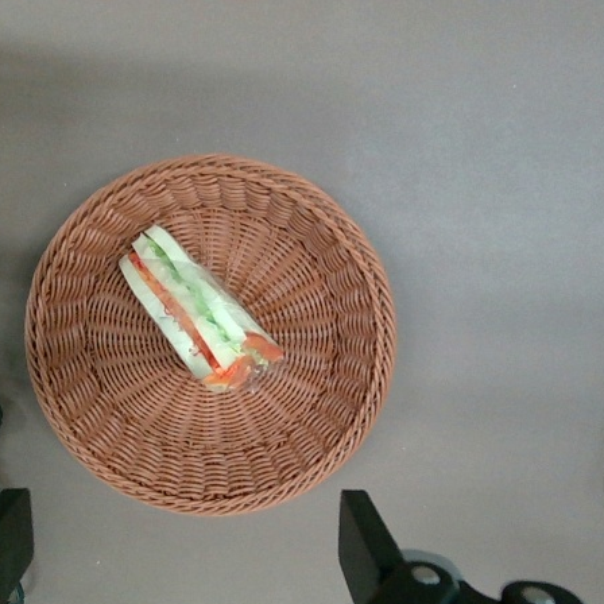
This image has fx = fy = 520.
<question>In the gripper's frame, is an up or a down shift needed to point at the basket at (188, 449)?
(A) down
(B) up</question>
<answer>(A) down</answer>
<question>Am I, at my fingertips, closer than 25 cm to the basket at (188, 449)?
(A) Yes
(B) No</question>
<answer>(B) No</answer>
